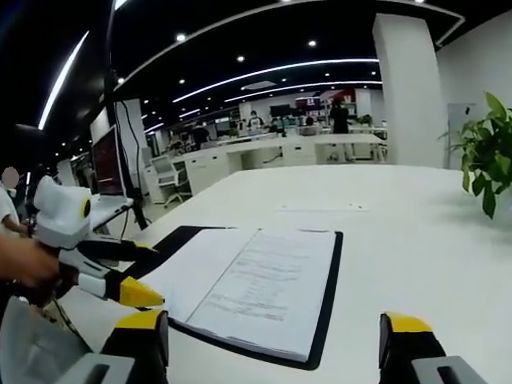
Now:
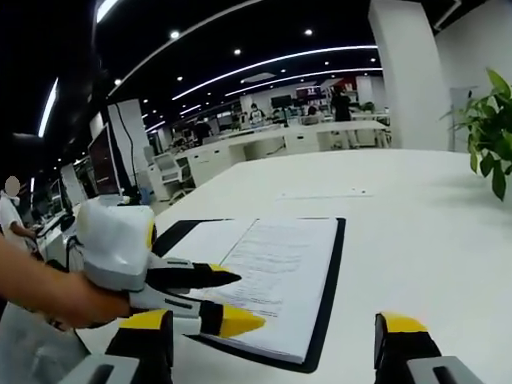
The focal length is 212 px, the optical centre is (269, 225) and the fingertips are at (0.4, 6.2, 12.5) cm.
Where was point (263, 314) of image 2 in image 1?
[269, 318]
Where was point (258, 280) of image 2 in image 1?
[263, 287]
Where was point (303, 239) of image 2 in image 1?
[304, 250]
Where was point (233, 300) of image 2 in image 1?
[240, 304]
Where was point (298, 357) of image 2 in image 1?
[302, 356]
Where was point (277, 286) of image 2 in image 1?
[281, 293]
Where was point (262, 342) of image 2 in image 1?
[267, 341]
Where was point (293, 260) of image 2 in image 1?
[295, 269]
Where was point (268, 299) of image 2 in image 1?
[273, 304]
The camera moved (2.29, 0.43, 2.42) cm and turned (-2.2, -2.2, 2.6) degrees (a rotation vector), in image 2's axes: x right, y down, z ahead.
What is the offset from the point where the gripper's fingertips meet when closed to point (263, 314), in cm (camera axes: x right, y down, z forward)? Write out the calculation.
In image 1: (269, 318)
Lens distortion: small
Without the rotation = (269, 318) rotated by (2.2, 2.2, -2.6) degrees = (281, 308)
Shift in x = 281 - 263 = 18 px
Pixels from centre = 281 - 269 = 12 px
Depth = (focal length * move right - pixels from centre * move ahead) / shift = (212 * 2.29 - 12 * 2.42) / 18 = (485.48 - 29.04) / 18 = 456.44 / 18 = 25.4 cm
Right of the camera: about -0.7 cm
Down from the camera: about 11.4 cm
Offset = (right, down, depth) - fingertips = (-0.7, 11.4, 25.4) - (0.4, 6.2, 12.5) = (-1.1, 5.2, 12.9) cm
Is that point where the fingertips would close? no
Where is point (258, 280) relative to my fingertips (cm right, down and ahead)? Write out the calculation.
In image 1: (263, 287)
Lens distortion: small
Without the rotation = (263, 287) rotated by (2.2, 2.2, -2.6) degrees = (274, 278)
Shift in x = 274 - 258 = 16 px
Pixels from centre = 274 - 269 = 5 px
Depth = (focal length * move right - pixels from centre * move ahead) / shift = (212 * 2.29 - 5 * 2.42) / 16 = (485.48 - 12.1) / 16 = 473.38 / 16 = 29.6 cm
Right of the camera: about -1.5 cm
Down from the camera: about 8.0 cm
Offset = (right, down, depth) - fingertips = (-1.5, 8.0, 29.6) - (0.4, 6.2, 12.5) = (-1.9, 1.8, 17.1) cm
Is that point where the fingertips would close? no
